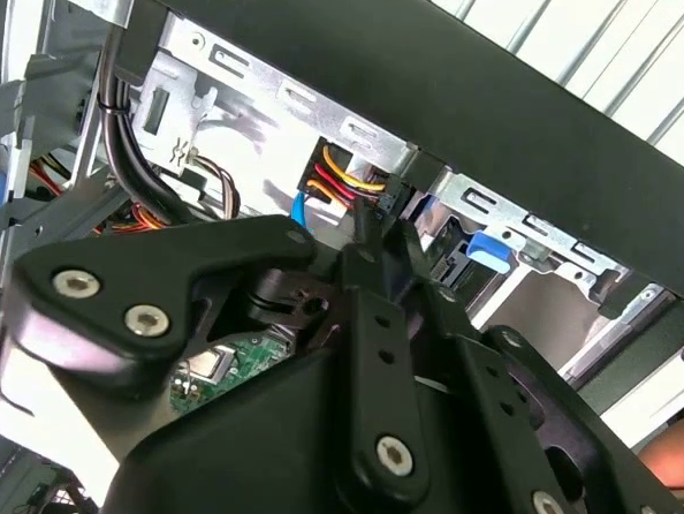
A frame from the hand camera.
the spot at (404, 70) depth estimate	13 centimeters
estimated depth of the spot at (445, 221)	18 centimeters
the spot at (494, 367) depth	10 centimeters
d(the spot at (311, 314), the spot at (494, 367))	5 centimeters
